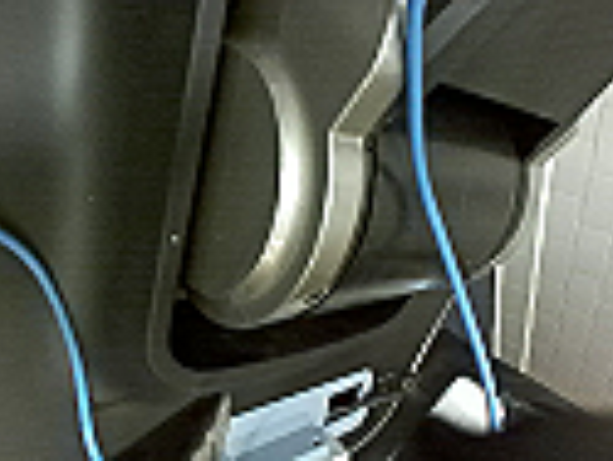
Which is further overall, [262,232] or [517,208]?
[517,208]

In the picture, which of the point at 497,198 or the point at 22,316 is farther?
the point at 497,198

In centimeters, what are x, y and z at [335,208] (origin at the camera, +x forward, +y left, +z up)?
(14.0, -0.9, 0.7)

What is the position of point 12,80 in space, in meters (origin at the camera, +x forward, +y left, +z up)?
(0.147, 0.102, 0.052)

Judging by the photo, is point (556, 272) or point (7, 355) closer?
point (7, 355)

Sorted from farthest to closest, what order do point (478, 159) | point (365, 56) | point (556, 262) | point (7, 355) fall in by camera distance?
1. point (556, 262)
2. point (478, 159)
3. point (7, 355)
4. point (365, 56)

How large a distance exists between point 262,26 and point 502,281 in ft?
4.653

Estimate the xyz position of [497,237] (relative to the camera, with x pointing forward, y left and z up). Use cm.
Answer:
(23.0, -9.7, -0.4)

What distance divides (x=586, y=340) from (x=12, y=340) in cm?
151.9

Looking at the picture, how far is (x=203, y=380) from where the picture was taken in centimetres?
20.7

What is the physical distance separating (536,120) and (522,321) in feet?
4.608

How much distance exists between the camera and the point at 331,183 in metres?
0.138

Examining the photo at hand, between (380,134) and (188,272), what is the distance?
9.5cm

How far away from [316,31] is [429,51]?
35 mm

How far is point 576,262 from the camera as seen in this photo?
1.206 m

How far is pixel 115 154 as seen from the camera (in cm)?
17.0

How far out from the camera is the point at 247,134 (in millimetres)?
152

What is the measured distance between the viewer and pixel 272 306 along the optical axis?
155mm

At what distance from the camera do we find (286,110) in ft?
0.463

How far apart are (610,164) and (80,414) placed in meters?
1.155

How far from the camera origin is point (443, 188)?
182 millimetres

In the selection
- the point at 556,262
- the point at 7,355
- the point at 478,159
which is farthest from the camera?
the point at 556,262

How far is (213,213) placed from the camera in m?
0.168
